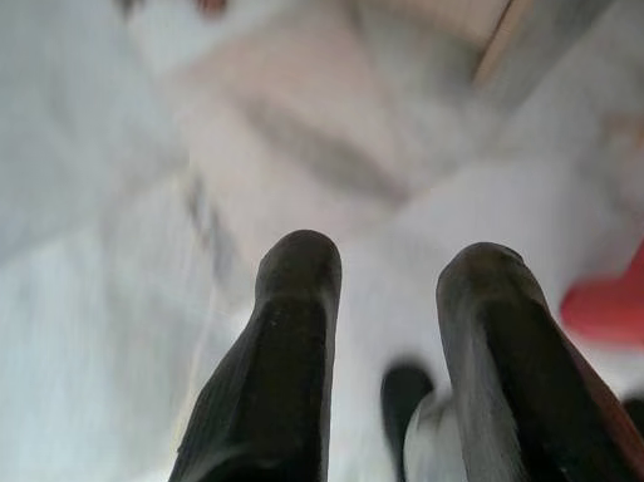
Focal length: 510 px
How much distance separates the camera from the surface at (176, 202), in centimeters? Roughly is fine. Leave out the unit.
66
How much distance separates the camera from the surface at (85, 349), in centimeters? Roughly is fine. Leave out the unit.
65
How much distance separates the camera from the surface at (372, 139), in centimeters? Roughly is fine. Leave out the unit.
65
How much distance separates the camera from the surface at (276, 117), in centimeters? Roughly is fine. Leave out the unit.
67
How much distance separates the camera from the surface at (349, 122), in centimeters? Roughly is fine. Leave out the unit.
66
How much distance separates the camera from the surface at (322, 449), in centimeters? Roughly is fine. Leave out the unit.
6
